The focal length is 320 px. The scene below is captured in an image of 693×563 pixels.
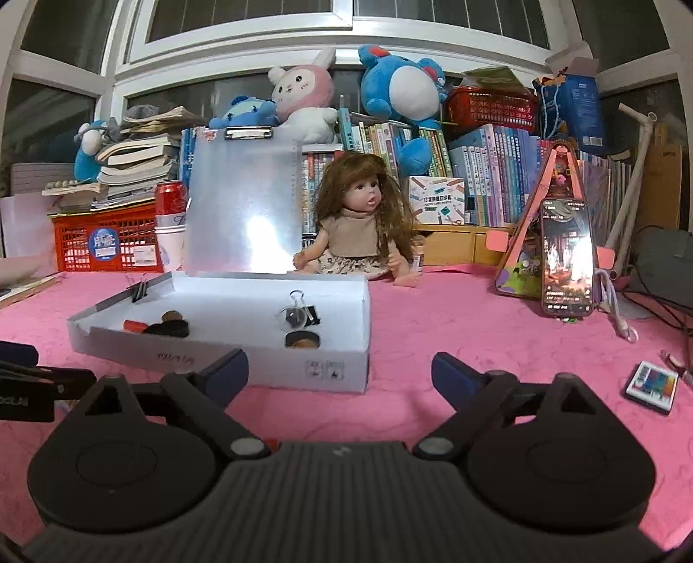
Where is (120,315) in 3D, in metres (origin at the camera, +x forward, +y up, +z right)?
(0.323, -0.049, -0.268)

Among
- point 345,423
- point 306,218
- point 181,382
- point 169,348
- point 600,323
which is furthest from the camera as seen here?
point 306,218

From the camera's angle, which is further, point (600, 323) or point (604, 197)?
point (604, 197)

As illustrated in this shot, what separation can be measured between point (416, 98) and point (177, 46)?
693mm

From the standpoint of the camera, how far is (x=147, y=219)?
58.3cm

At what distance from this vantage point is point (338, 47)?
27.63 inches

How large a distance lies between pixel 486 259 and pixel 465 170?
190mm

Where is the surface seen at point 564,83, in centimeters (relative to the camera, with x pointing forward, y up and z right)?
(54.9, 47.3, 54.6)

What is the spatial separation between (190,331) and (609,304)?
56.1 cm

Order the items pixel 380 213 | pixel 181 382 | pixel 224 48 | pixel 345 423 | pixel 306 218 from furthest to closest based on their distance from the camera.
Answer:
1. pixel 224 48
2. pixel 306 218
3. pixel 380 213
4. pixel 345 423
5. pixel 181 382

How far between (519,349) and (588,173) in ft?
1.814

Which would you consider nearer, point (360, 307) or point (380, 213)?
point (360, 307)

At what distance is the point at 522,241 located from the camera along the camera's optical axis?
433mm

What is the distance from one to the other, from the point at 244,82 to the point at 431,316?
0.802 metres

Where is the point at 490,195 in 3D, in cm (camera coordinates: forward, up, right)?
(62.3, 17.1, 31.4)

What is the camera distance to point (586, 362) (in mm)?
245

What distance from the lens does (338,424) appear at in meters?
0.194

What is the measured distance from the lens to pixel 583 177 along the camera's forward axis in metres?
0.550

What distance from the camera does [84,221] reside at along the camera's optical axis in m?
0.576

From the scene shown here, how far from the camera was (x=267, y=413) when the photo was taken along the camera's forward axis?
201mm

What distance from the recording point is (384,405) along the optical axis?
21.4 centimetres

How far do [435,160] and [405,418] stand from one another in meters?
0.594

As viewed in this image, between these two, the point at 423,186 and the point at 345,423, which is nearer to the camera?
the point at 345,423
